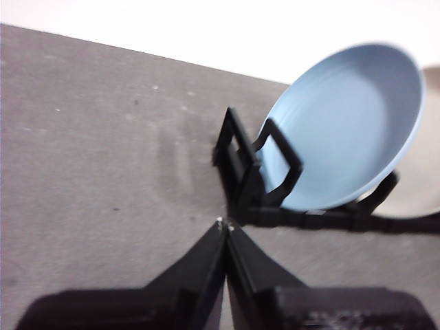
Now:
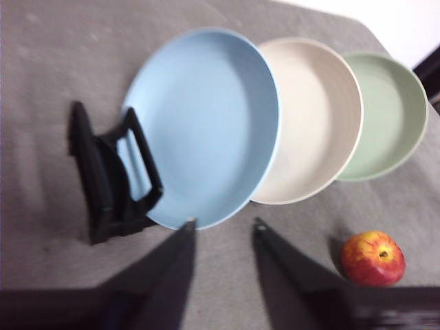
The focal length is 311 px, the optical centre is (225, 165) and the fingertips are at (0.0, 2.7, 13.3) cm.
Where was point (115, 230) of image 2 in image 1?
[252, 216]
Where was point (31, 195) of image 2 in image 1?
[184, 183]
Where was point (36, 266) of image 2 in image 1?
[184, 228]
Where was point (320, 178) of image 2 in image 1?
out of view
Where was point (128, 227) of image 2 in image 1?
[264, 217]
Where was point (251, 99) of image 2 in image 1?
[389, 102]
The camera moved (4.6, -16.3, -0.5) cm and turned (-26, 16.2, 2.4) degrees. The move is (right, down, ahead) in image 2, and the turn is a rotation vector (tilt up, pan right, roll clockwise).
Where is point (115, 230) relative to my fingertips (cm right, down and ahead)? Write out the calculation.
Match in image 1: (252, 216)
Lens distortion: small
Corrected for the turn = (252, 216) rotated by (26, -16.2, -2.4) degrees = (160, 71)
Disparity in y = 71 − 230 = -159 px
Pixels from centre = 71 − 165 = -94 px
Depth = (focal length × move down − pixels from centre × move ahead) / disparity = (311 × (-16.3) − (-94) × (-0.5)) / (-159) = (-5069.3 − 47) / (-159) = -5116.3 / (-159) = 32.2 cm
Right of the camera ≈ -11.2 cm
Down from the camera ≈ 6.7 cm
From the fingertips = (right, down, depth) − fingertips = (-11.2, 6.7, 32.2) − (0.0, 2.7, 13.3) = (-11.2, 4.0, 18.9) cm
Is that point where the fingertips would close? no
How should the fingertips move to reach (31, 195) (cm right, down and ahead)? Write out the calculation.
Match in image 1: (184, 183)
Lens distortion: small
Corrected for the turn = (184, 183) rotated by (26, -16.2, -2.4) degrees = (77, 33)
Disparity in y = 33 − 195 = -162 px
Pixels from centre = 33 − 165 = -132 px
Depth = (focal length × move down − pixels from centre × move ahead) / disparity = (311 × (-16.3) − (-132) × (-0.5)) / (-162) = (-5069.3 − 66) / (-162) = -5135.3 / (-162) = 31.7 cm
Right of the camera ≈ -19.6 cm
Down from the camera ≈ 3.1 cm
From the fingertips = (right, down, depth) − fingertips = (-19.6, 3.1, 31.7) − (0.0, 2.7, 13.3) = (-19.6, 0.4, 18.4) cm
Is that point where the fingertips would close? no
